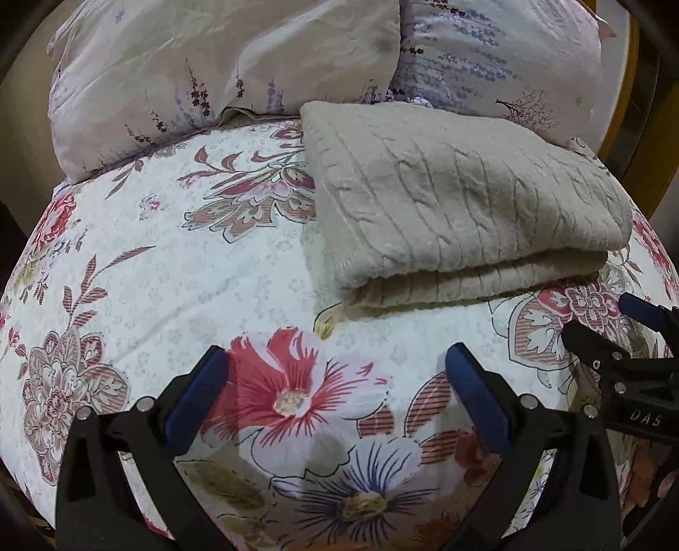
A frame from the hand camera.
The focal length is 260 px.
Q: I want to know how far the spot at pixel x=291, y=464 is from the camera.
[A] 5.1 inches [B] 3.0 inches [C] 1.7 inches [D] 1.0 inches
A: [B] 3.0 inches
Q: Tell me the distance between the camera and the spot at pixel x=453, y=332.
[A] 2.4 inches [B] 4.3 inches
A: [B] 4.3 inches
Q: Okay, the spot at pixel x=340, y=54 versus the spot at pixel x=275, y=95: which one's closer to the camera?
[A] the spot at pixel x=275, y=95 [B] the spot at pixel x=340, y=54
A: [B] the spot at pixel x=340, y=54
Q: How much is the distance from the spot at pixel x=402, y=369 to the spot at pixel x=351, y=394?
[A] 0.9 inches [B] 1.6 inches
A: [A] 0.9 inches
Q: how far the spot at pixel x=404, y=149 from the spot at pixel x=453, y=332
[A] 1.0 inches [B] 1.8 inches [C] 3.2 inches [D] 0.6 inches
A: [C] 3.2 inches
